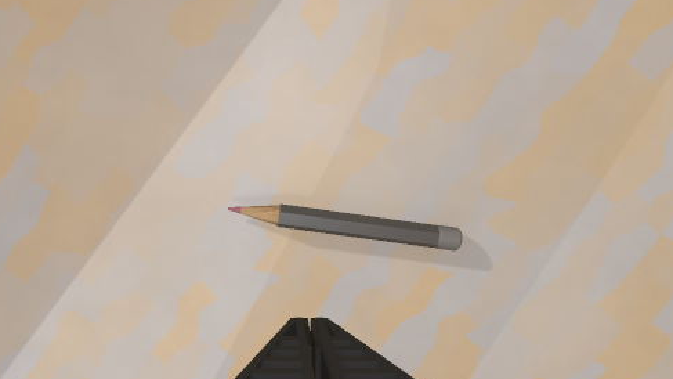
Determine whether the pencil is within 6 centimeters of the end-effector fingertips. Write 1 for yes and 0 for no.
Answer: 0
